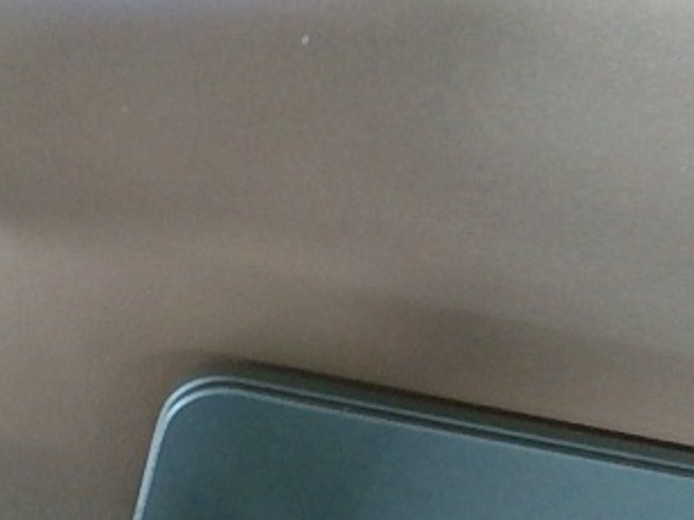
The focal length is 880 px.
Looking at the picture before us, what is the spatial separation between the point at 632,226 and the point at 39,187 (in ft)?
0.299

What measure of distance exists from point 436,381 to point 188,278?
1.81 inches

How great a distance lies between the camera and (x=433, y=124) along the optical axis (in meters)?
0.132

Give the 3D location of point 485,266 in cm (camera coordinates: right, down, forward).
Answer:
(2.1, 0.1, 14.2)

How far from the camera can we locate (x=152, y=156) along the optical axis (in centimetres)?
12.6

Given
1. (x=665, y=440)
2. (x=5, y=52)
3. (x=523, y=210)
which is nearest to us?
(x=5, y=52)

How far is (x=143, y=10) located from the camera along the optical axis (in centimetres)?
11.9

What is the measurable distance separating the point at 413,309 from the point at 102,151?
55 millimetres

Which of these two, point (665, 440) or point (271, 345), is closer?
point (271, 345)

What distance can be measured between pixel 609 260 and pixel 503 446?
0.035m

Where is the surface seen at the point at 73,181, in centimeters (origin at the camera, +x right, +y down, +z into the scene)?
(-4.0, -1.1, 12.5)

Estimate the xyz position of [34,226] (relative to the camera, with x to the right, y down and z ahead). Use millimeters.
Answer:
(-46, -5, 126)

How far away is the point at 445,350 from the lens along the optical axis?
0.482 ft

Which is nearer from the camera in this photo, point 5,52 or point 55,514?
point 5,52

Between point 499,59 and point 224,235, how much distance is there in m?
0.047

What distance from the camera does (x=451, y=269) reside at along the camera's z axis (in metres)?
0.141

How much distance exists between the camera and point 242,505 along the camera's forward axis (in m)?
0.146

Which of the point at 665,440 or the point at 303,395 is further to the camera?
the point at 665,440

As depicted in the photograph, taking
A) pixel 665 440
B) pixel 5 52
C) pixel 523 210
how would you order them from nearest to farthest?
1. pixel 5 52
2. pixel 523 210
3. pixel 665 440

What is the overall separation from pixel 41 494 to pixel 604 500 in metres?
0.100

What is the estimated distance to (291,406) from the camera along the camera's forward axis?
141 millimetres

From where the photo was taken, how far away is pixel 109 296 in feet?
0.434

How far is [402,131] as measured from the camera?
0.433 feet
